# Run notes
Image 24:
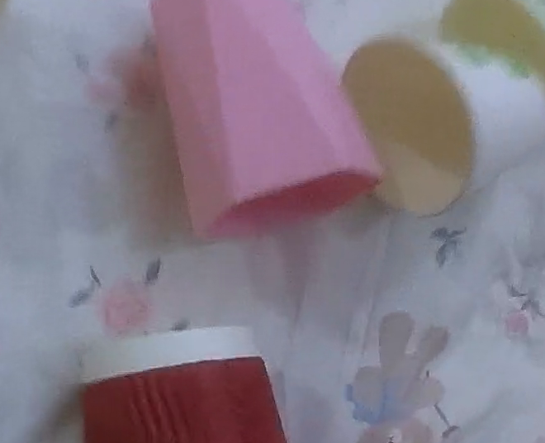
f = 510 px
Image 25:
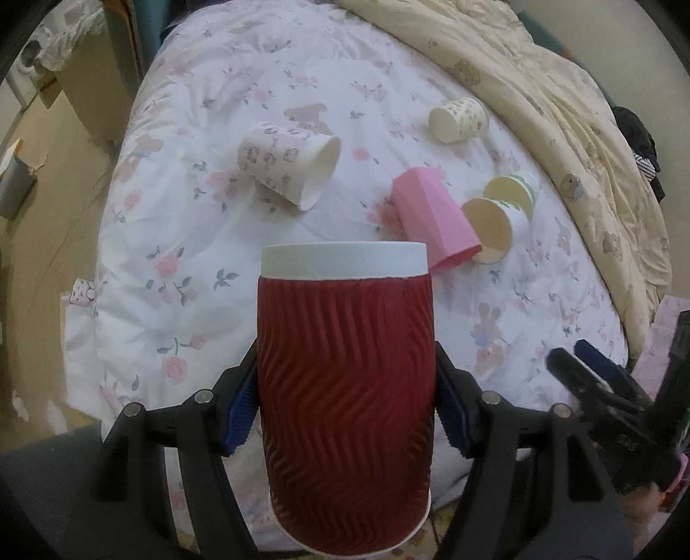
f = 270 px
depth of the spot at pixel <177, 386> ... 0.16 m
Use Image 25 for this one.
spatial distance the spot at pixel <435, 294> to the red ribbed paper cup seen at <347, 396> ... 0.21 m
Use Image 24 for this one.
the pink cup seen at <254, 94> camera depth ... 0.15 m
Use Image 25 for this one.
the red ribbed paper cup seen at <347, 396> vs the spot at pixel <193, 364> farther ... The spot at pixel <193, 364>
